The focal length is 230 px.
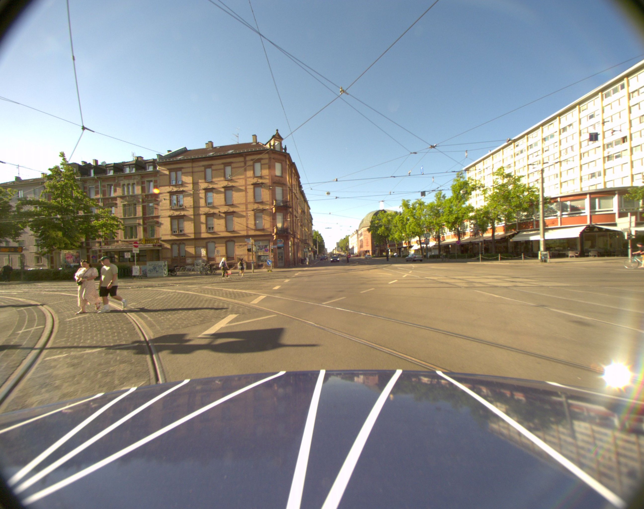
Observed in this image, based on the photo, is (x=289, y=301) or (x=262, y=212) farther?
(x=262, y=212)

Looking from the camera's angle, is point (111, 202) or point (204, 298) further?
point (111, 202)

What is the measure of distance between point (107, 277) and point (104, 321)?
156 cm

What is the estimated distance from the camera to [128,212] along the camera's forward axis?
3560cm

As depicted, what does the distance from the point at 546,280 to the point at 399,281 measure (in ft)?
16.1

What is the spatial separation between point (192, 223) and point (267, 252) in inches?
510

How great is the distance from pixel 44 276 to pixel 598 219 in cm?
6004

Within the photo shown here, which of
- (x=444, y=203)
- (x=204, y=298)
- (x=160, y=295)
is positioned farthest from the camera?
(x=444, y=203)

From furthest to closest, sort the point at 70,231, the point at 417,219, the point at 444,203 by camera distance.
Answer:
the point at 417,219, the point at 444,203, the point at 70,231

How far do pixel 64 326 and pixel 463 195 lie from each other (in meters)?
48.2

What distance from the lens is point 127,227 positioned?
3605 cm

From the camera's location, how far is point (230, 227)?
3311 centimetres

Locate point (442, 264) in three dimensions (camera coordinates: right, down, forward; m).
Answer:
(8.06, 0.50, 15.27)

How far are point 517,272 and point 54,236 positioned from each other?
4055 cm

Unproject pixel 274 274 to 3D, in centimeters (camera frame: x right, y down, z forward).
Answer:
(-433, 155, 2011)

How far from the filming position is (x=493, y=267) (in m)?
12.8

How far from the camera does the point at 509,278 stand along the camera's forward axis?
824 cm

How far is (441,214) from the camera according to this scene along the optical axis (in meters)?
49.9

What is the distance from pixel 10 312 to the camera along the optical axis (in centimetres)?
786

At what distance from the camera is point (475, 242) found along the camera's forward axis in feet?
152

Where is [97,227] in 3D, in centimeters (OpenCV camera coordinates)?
(-2959, -388, 2964)

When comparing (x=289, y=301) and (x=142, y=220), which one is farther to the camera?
(x=142, y=220)

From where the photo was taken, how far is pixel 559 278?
8.17m
